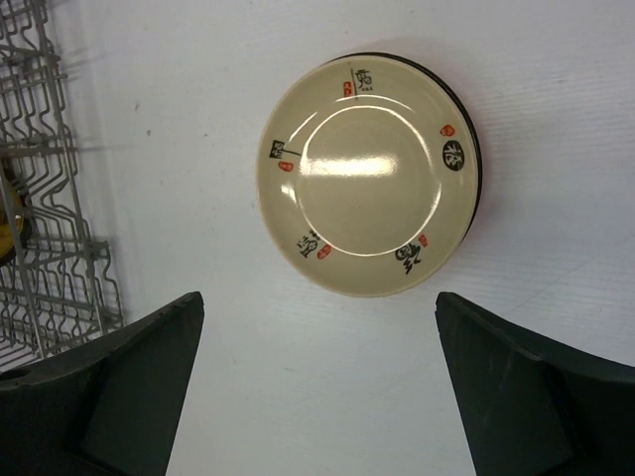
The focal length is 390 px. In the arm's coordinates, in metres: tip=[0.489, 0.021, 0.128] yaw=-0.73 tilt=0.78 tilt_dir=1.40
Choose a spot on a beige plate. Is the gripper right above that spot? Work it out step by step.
Beige plate: at (369, 159)
Where the gripper would land: (403, 243)
Offset right in the picture ≈ -0.025 m
Offset up in the picture ≈ 0.053 m
Picture right, in the arm's axes = (cos(yaw), sin(yaw)) = (cos(-0.73), sin(-0.73)) = (0.745, -0.667)
Picture up, in the arm's axes = (-sin(yaw), cos(yaw)) = (0.667, 0.745)
Move = offset right · picture right + offset up · picture up = -0.025 · (0.745, -0.667) + 0.053 · (0.667, 0.745) = (0.017, 0.056) m
Target = tip + move = (0.489, 0.021) + (0.017, 0.056) = (0.506, 0.077) m
Length of the move = √(0.017² + 0.056²) = 0.059 m
Lined up (within 0.02 m)? 0.059 ≥ 0.02, so no
